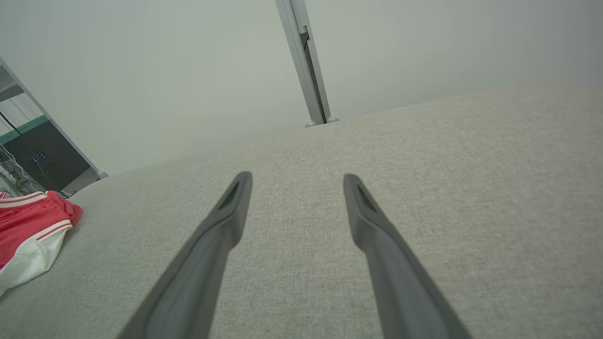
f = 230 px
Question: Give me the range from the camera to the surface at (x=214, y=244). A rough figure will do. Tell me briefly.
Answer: The z-distance from the camera to the surface at (x=214, y=244) is 7 centimeters.

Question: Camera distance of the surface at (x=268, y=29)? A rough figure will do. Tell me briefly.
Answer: Relative to the camera, the surface at (x=268, y=29) sits at a depth of 59 centimeters.

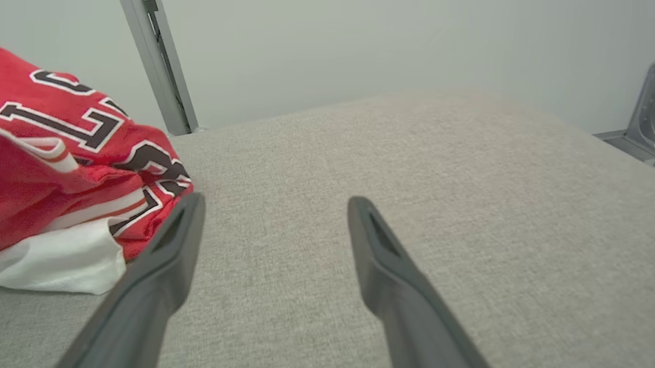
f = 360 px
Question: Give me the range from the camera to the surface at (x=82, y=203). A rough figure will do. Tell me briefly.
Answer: The z-distance from the camera to the surface at (x=82, y=203) is 20 centimeters.

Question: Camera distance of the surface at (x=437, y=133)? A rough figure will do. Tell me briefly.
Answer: Relative to the camera, the surface at (x=437, y=133) sits at a depth of 35 centimeters.

